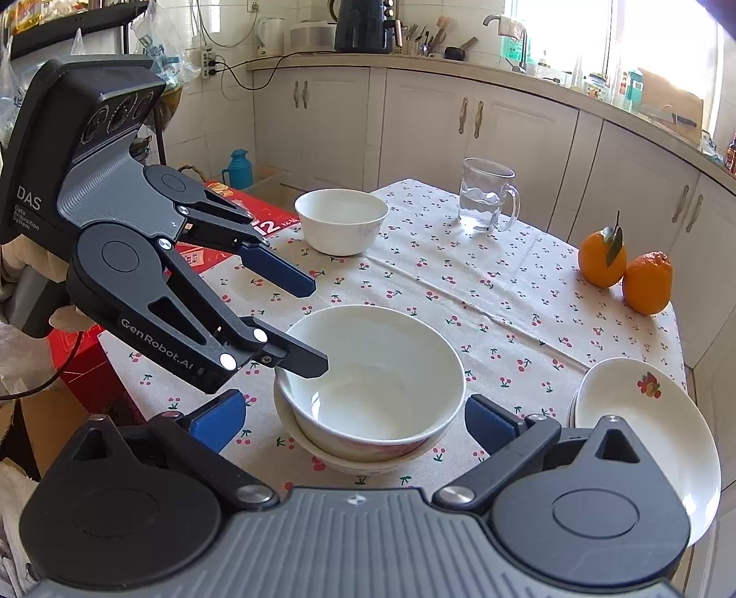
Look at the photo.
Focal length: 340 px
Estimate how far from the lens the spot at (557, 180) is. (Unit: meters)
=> Roughly 0.946m.
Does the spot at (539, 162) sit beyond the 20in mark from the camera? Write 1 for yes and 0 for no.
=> 1
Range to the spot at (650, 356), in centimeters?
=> Roughly 30.1cm.
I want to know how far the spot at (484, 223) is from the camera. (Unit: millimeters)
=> Roughly 471mm.
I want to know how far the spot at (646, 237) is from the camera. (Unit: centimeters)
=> Roughly 81.5cm.
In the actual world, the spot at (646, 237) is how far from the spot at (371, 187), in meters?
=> Roughly 1.145m.
